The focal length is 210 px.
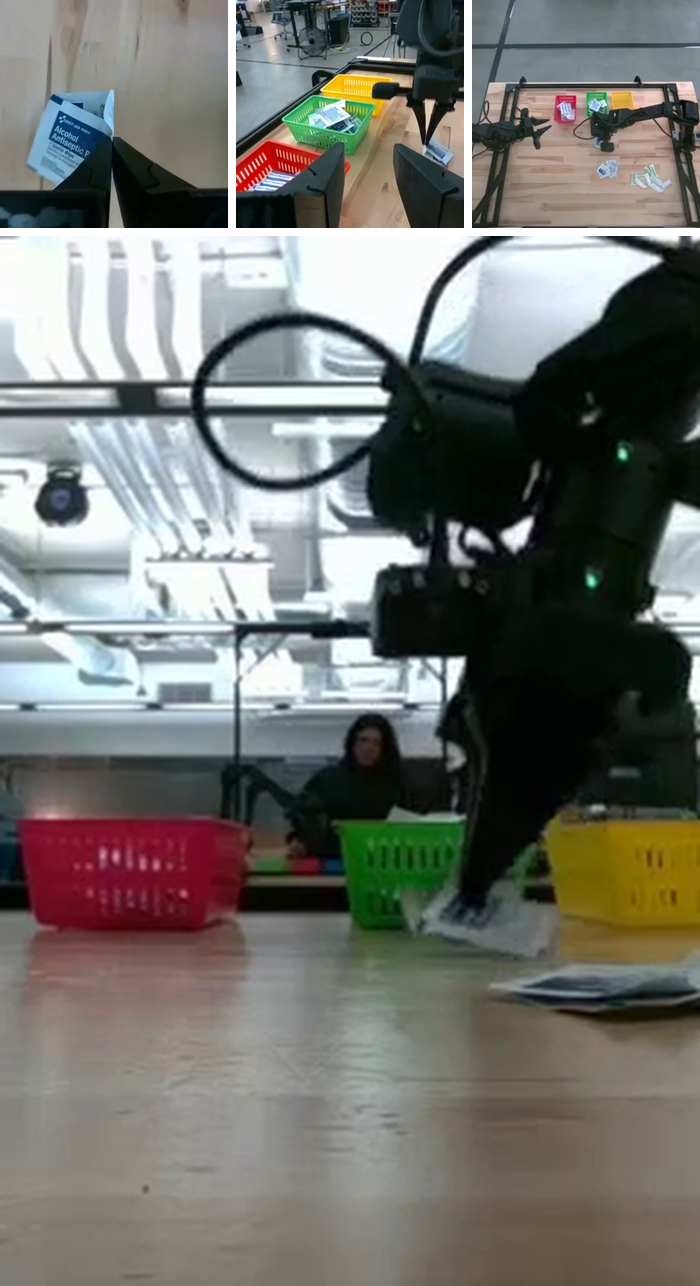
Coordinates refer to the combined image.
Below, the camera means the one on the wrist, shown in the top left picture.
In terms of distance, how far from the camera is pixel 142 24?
0.134m

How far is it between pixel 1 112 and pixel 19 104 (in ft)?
0.042

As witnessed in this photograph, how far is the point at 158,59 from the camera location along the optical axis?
134mm

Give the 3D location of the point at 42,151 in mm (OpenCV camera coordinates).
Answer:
(-43, 22, 120)

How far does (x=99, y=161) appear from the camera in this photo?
7.6cm

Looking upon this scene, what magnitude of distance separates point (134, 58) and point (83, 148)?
0.213 feet

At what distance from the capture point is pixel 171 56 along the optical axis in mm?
135

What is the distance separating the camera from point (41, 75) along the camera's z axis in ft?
0.421

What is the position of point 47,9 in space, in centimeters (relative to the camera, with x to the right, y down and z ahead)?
(-4.3, -6.7, 12.9)

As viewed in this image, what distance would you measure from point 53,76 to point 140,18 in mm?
67

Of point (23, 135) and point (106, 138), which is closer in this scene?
point (106, 138)

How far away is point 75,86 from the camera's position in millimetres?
130

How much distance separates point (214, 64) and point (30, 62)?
118 mm

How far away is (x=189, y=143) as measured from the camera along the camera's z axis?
0.445ft

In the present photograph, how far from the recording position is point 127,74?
0.436 feet

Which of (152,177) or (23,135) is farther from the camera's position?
(23,135)

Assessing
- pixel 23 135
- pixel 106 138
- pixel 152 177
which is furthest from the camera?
pixel 23 135
